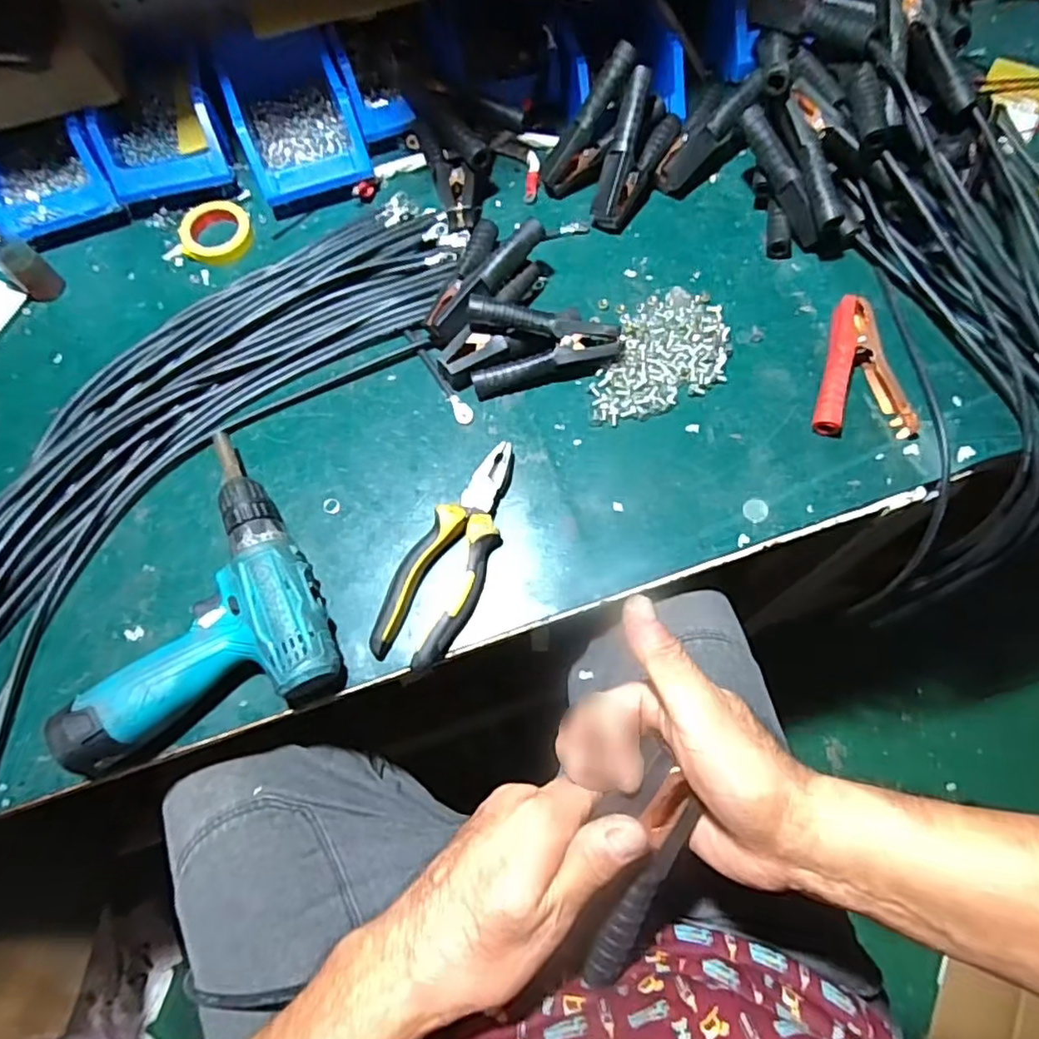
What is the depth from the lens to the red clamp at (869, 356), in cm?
56.0
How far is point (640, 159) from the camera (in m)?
0.600
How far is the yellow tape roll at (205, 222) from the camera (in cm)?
64.0
